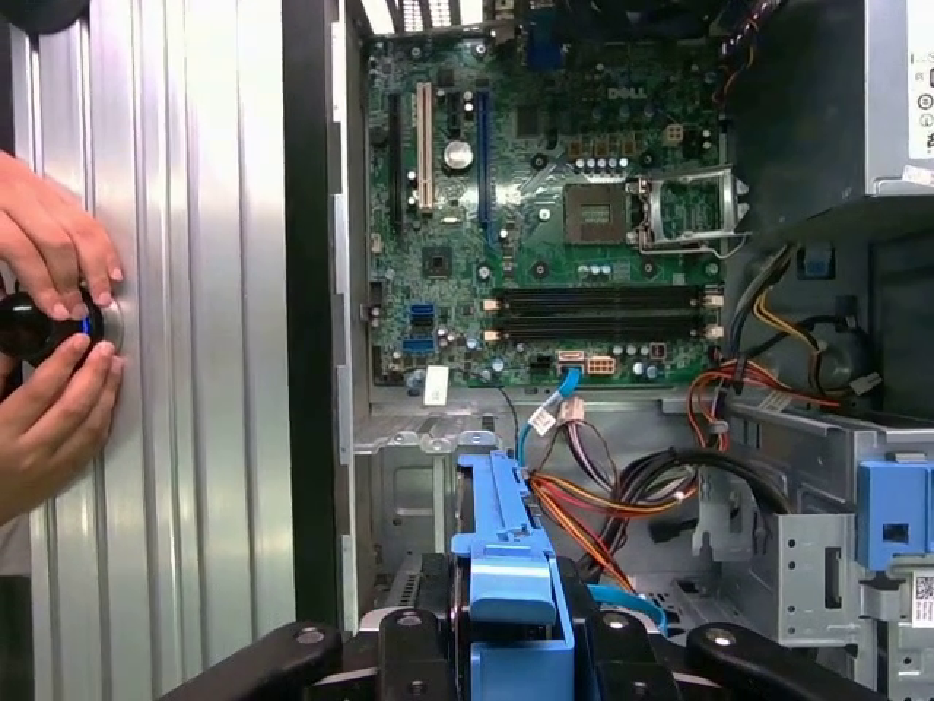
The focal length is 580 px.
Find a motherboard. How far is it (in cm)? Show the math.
Location: (536, 196)
Endpoints: (546, 384), (548, 56)
Span in the image = √((548 − 546)² + (384 − 56)²) = 328 px
Physical span ≈ 22.6 cm
Depth = focal length × physical span ÷ span in the image = 580 × 22.6 ÷ 328 = 40.0 cm
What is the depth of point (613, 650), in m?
0.101
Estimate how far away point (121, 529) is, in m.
0.436
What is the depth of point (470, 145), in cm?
40.1
